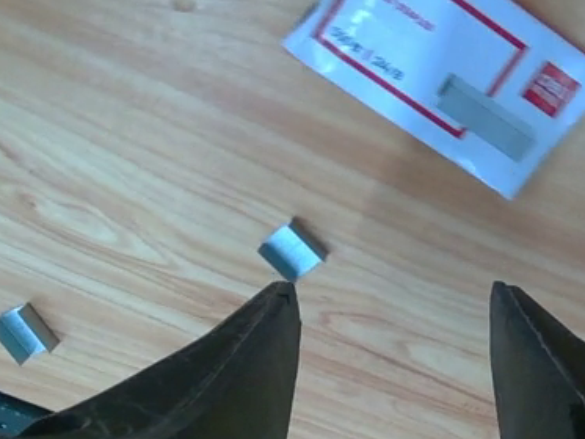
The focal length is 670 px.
From where the camera is, is pixel 543,339 the more distant one compared to the staples at 485,116? Yes or no?
=> No.
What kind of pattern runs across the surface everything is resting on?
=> Light brown wood grain
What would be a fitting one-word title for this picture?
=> Staples
Work out how far the small white-and-red box at 425,50 is from the camera's viewpoint. Measure in inches.
=> Approx. 6.0 inches.
Estimate the depth separation of pixel 375,438 relative to pixel 559,21. Measure in inches.
=> Approx. 2.5 inches.
Say the depth of pixel 99,16. Measure in inches.
=> Approx. 7.0 inches.
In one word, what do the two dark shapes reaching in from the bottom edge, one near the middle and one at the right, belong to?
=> Gripper
